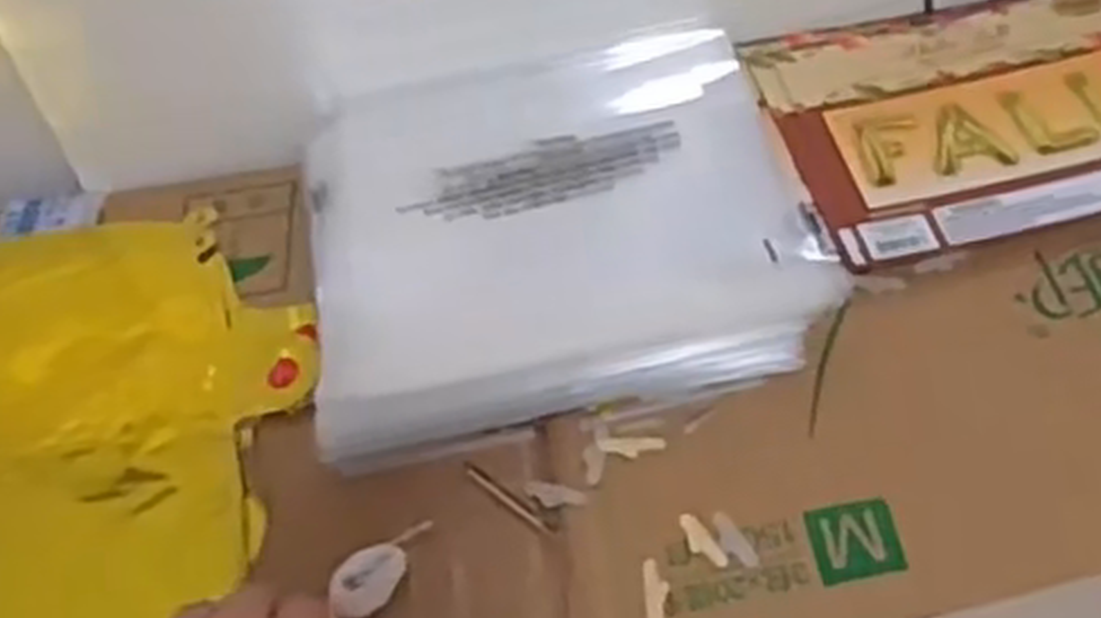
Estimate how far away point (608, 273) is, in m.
0.611
